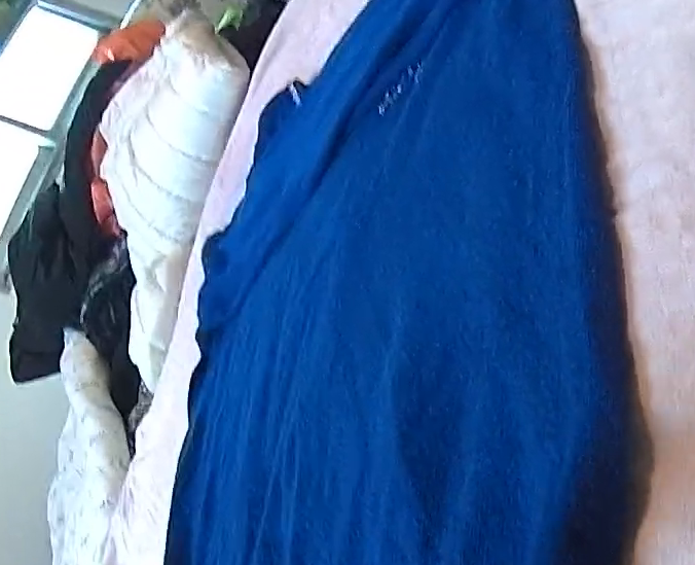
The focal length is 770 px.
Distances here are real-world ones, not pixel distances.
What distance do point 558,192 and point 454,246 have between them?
0.059m

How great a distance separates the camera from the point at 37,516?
2.031 metres

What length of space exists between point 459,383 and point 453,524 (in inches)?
1.85

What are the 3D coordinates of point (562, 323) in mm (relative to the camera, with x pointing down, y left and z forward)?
(10, -55, 190)

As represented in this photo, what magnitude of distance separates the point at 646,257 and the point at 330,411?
0.568ft

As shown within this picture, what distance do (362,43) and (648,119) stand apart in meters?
0.324

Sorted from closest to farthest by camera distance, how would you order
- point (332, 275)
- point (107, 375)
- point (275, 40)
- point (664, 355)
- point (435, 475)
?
point (664, 355) < point (435, 475) < point (332, 275) < point (275, 40) < point (107, 375)

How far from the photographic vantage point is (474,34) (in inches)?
13.59

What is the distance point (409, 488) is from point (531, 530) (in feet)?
0.206

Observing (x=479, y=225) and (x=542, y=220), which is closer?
(x=542, y=220)

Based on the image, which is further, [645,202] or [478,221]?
[478,221]

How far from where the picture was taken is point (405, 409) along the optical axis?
24.8 cm

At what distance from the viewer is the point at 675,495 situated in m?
0.140

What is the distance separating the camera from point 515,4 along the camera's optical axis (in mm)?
315

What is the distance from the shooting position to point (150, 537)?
1.929 feet

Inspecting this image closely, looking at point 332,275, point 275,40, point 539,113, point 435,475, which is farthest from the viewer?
point 275,40

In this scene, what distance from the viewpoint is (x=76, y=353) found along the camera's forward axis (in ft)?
4.103

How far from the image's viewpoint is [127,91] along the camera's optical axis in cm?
113.0

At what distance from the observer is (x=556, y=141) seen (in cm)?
23.6

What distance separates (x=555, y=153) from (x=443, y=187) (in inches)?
3.02

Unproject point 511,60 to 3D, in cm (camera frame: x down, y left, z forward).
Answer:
(-9.0, -6.1, 29.4)

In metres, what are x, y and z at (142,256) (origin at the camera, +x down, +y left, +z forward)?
(-0.044, 0.289, 1.061)

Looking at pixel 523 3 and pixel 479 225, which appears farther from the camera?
pixel 523 3
